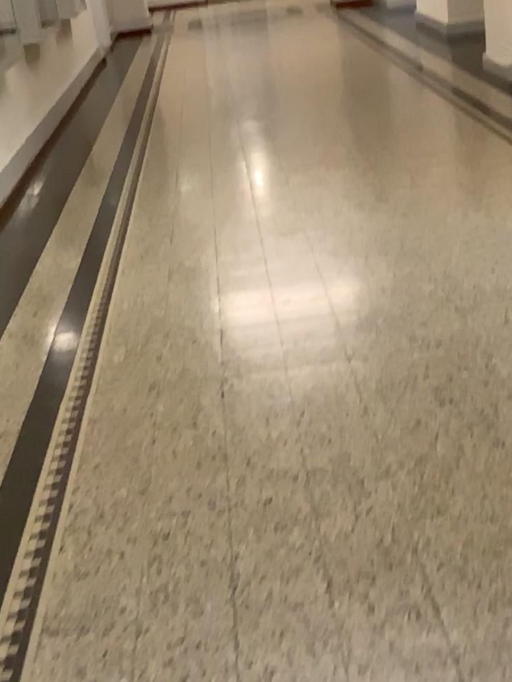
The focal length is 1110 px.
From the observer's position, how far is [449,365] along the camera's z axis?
131 inches

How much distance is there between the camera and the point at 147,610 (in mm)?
2365

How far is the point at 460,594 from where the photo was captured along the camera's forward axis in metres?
2.29

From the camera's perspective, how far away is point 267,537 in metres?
2.57

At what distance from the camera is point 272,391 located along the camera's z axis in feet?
10.9

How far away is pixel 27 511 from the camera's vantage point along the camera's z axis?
2.83m

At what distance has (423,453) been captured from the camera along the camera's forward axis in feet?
9.35

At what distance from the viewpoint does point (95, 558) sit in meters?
2.58

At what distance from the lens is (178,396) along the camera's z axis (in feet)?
11.1
